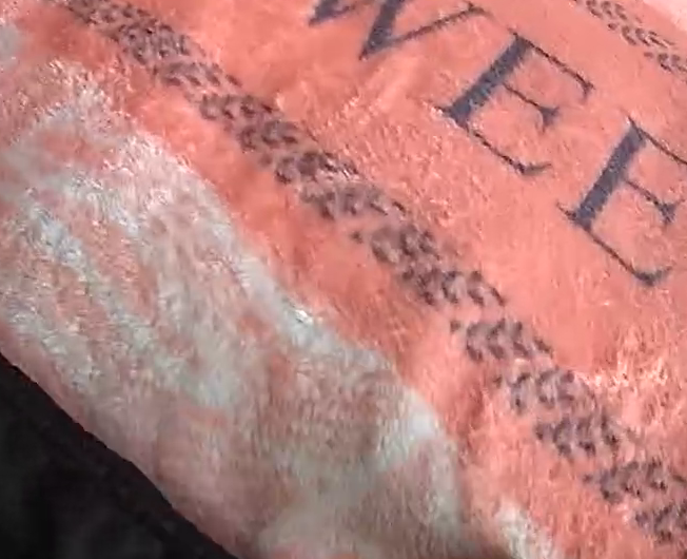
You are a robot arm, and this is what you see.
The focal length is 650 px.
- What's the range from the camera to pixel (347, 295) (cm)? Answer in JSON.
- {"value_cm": 12.2}
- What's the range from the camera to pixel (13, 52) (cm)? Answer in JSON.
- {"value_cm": 15.8}
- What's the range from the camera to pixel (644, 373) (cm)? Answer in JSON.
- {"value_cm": 11.5}
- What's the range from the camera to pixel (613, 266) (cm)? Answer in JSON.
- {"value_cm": 12.6}
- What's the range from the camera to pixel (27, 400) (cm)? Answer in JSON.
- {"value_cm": 11.1}
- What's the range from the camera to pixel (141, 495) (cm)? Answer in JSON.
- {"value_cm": 10.4}
